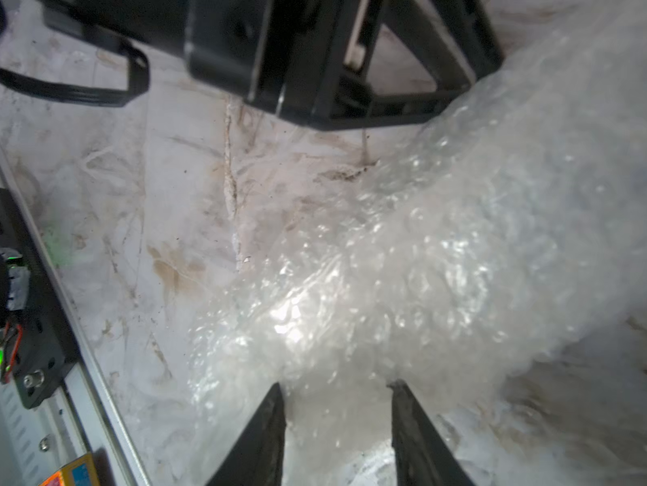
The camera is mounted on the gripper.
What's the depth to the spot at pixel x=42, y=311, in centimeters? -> Approx. 24.6 cm
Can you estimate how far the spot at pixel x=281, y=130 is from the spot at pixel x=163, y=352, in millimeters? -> Approx. 169 mm
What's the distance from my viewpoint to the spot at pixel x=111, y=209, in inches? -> Approx. 9.3 in
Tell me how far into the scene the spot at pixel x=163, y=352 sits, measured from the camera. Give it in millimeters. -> Approx. 204 mm
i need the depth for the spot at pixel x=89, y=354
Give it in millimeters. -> Approx. 236 mm
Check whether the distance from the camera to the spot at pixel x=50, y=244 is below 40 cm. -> Yep
